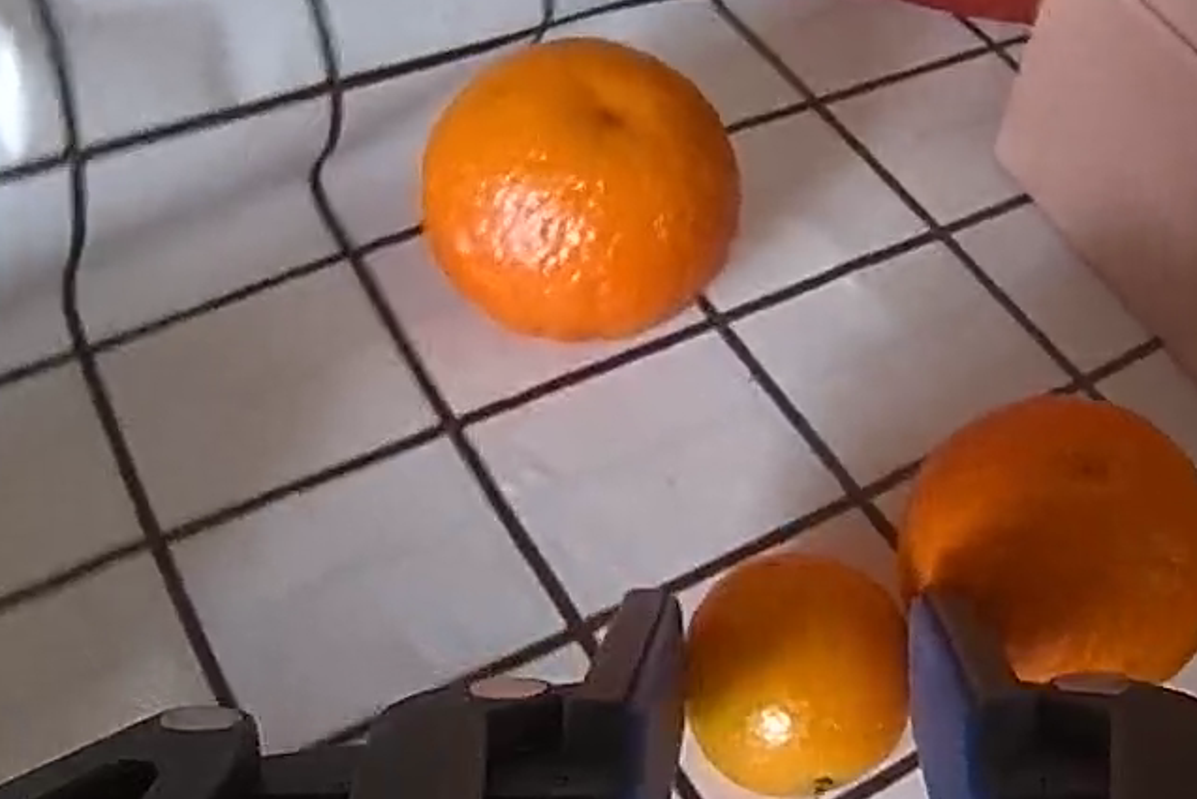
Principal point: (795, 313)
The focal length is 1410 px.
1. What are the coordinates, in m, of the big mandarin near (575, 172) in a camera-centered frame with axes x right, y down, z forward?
[-0.029, -0.016, 0.195]
